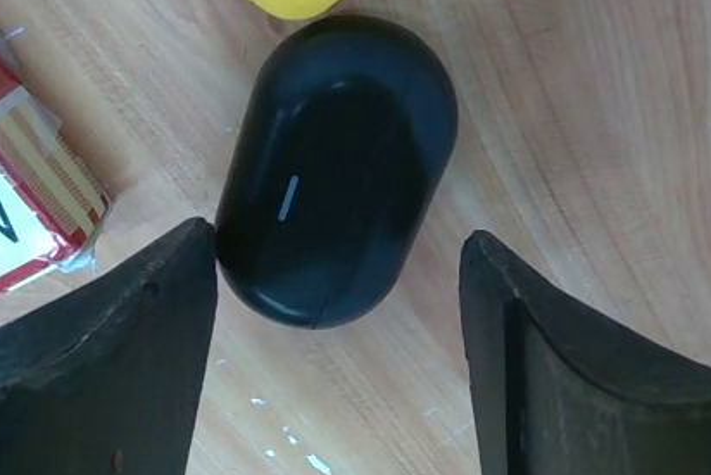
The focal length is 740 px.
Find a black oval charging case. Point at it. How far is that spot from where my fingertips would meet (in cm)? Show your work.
Where the fingertips would meet: at (335, 236), depth: about 14.9 cm
Black oval charging case: at (349, 125), depth: about 13.2 cm
Forward = object depth - fingertip depth = 13.2 - 14.9 = -1.7 cm
Right of the fingertips: about 0.3 cm
Down from the fingertips: about -2.2 cm
Total distance = sqrt(forward^2 + right^2 + down^2) = sqrt((-1.7)^2 + 0.3^2 + (-2.2)^2) = 2.8 cm
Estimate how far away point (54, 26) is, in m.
0.149
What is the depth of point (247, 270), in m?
0.143
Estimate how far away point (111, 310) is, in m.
0.098
